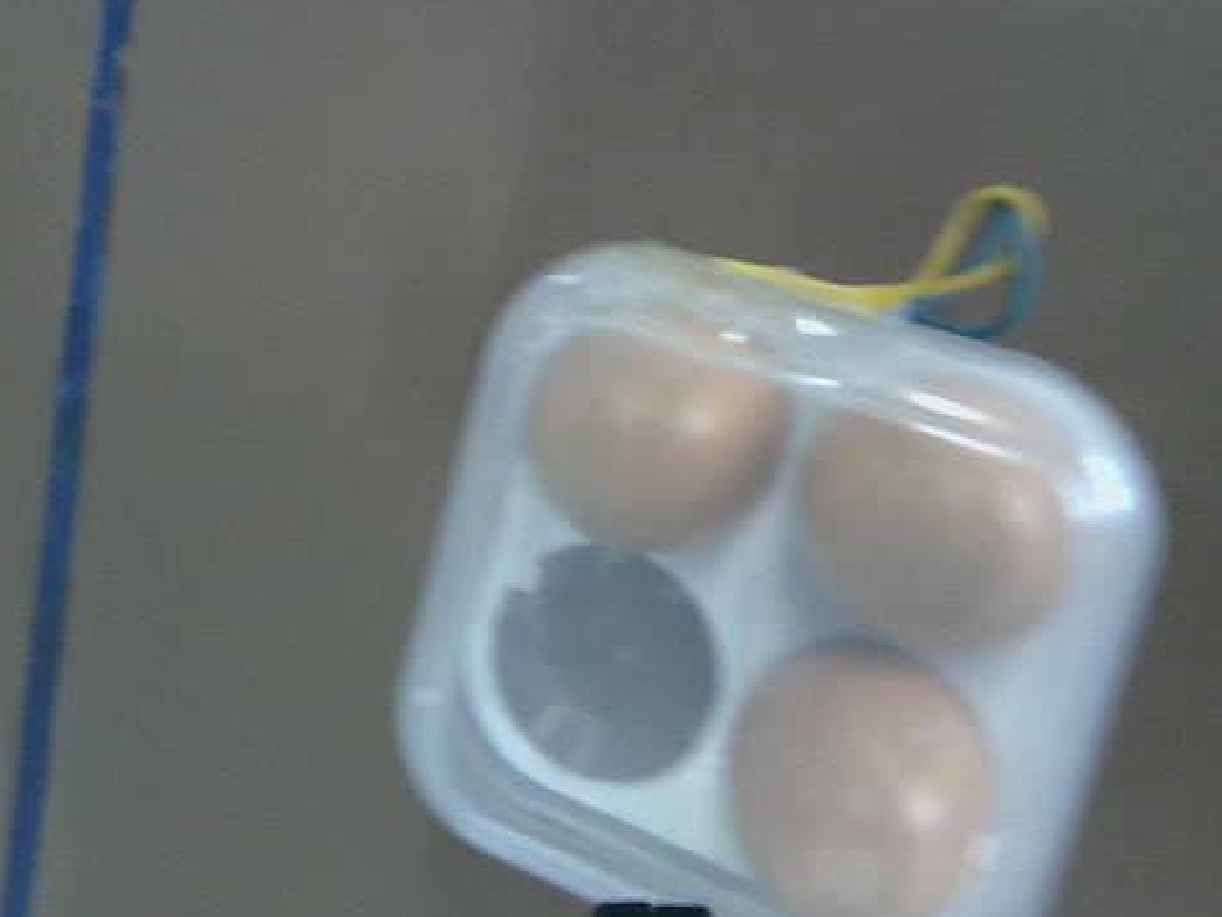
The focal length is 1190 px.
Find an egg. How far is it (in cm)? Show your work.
Pixel: (861, 761)
Edge pixels: (732, 772), (990, 815)
Span in the image = √((990 - 732)² + (815 - 772)²) = 262 px
Physical span ≈ 4.1 cm
Distance = focal length · physical span / span in the image = 1190 · 4.1 / 262 = 18.6 cm
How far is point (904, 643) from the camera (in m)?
0.19
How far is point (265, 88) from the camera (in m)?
0.28
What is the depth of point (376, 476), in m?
0.27
